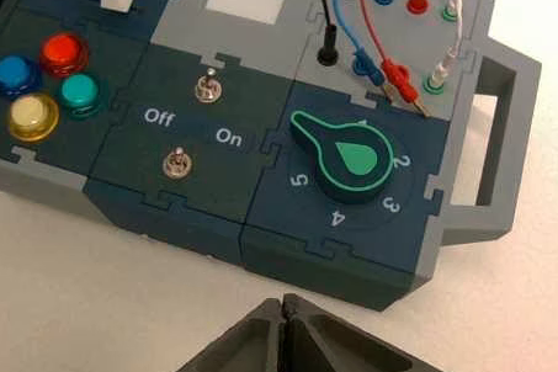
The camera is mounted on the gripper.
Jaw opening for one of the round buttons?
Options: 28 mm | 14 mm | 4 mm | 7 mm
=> 28 mm
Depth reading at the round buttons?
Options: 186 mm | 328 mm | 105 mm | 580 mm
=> 328 mm
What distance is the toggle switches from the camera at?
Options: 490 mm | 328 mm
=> 328 mm
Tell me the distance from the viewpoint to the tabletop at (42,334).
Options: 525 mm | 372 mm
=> 372 mm
